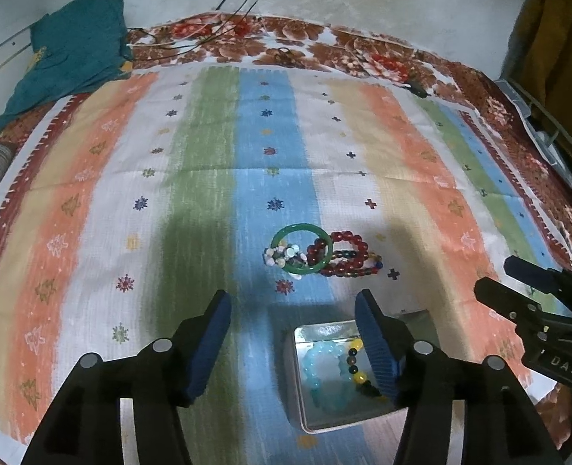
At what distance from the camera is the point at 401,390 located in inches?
2.45

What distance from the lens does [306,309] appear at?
285mm

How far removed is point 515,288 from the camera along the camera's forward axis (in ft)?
1.09

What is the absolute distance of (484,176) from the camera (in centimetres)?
51.1

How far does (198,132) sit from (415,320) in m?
0.43

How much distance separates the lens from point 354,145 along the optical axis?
46.0cm

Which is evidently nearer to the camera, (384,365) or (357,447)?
(384,365)

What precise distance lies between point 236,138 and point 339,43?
2.032 feet

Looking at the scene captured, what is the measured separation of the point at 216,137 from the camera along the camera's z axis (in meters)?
0.42

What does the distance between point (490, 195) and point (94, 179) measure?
783 mm

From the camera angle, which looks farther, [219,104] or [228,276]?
[219,104]

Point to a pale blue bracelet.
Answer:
(322, 371)

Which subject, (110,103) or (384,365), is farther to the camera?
(110,103)

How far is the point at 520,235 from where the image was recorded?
41.3 centimetres

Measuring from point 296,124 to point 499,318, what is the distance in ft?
1.62

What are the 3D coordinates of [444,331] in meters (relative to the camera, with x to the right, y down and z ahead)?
(0.204, 0.128, 0.281)

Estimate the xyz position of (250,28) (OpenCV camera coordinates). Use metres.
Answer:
(-0.128, -0.698, 0.703)

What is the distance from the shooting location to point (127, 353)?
8.54 inches
